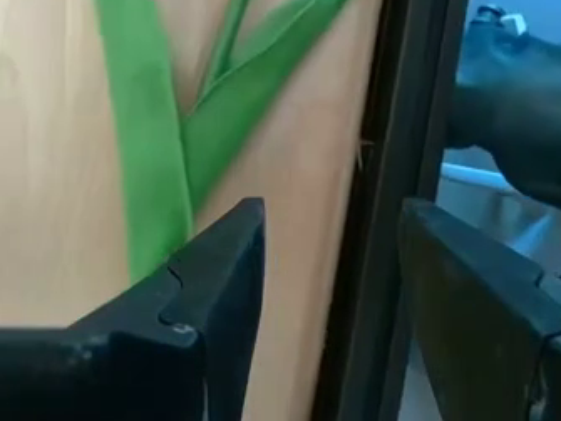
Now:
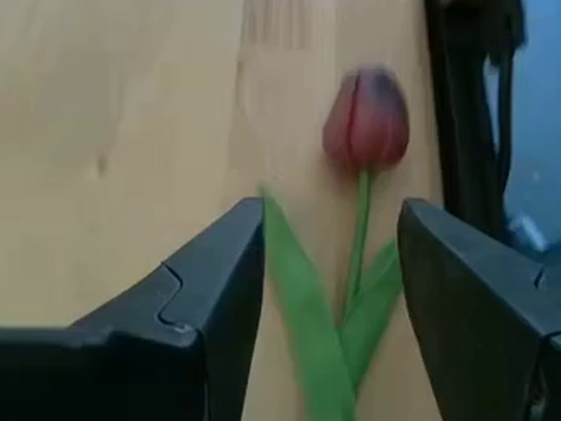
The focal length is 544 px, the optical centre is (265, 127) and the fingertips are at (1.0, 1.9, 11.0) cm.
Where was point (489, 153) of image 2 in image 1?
out of view
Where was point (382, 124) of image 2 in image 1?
out of view
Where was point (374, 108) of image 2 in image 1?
out of view
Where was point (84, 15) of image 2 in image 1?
out of view
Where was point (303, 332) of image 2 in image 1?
[131, 108]
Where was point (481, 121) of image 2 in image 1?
out of view
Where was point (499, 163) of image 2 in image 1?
out of view
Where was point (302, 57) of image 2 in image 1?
out of view
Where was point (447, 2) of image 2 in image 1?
out of view
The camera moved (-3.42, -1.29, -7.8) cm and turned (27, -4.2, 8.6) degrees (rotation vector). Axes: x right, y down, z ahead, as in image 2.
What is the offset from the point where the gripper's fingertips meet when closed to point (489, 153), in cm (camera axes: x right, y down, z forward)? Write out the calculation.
In image 1: out of view, so can't triangulate
Depth by eye ≈ 25.4 cm
Right of the camera = (x - centre x) · depth / focal length = (489 - 265) · 25.4 / 544 = 10.5 cm
Down from the camera = (y - centre y) · depth / focal length = (153 - 127) · 25.4 / 544 = 1.2 cm
Offset = (right, down, depth) - fingertips = (10.5, 1.2, 25.4) - (1.0, 1.9, 11.0) = (9.5, -0.7, 14.4) cm
Between the fingers? no
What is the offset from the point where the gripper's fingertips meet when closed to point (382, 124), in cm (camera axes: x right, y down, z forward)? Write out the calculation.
In image 1: out of view, so can't triangulate
Depth by eye ≈ 22.5 cm
Right of the camera = (x - centre x) · depth / focal length = (382 - 265) · 22.5 / 544 = 4.8 cm
Down from the camera = (y - centre y) · depth / focal length = (124 - 127) · 22.5 / 544 = -0.1 cm
Offset = (right, down, depth) - fingertips = (4.8, -0.1, 22.5) - (1.0, 1.9, 11.0) = (3.8, -2.0, 11.5) cm
Between the fingers? no
